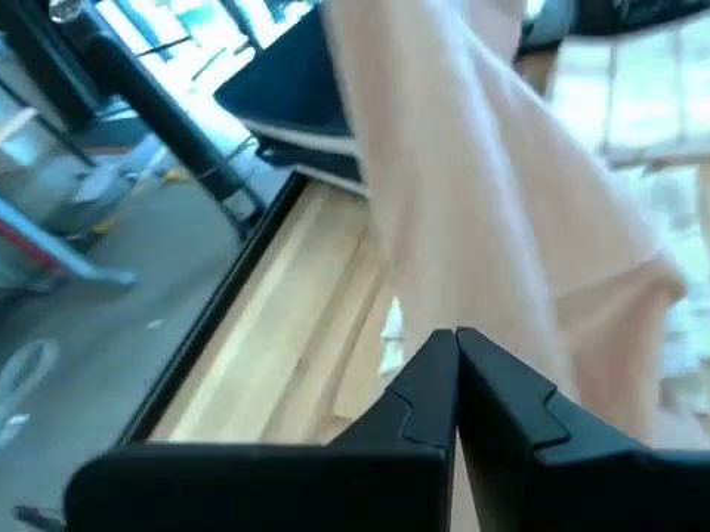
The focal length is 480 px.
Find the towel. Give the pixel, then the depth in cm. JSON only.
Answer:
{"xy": [511, 253], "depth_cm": 15.5}

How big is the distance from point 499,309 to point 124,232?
2945 mm

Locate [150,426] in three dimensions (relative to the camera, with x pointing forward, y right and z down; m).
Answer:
(0.497, -0.205, 0.162)

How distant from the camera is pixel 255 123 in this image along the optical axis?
1.846ft

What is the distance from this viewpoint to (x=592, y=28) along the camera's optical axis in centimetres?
56.7

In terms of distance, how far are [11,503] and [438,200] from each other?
2053mm

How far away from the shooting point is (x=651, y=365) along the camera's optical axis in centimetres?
25.9

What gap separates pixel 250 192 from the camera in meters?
2.045

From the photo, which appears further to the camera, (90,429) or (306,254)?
(90,429)

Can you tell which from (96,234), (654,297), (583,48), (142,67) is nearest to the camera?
(654,297)

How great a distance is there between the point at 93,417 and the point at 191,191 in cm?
137.1

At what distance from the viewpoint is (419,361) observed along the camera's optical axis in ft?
0.279

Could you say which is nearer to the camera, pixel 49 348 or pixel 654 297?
pixel 654 297

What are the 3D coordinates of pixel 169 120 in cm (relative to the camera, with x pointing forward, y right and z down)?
(171.3, -63.7, -50.3)

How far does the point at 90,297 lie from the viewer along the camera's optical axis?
2.404 m

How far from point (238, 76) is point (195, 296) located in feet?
4.893

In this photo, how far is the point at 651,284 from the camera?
0.823 ft

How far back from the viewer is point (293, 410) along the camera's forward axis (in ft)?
1.414
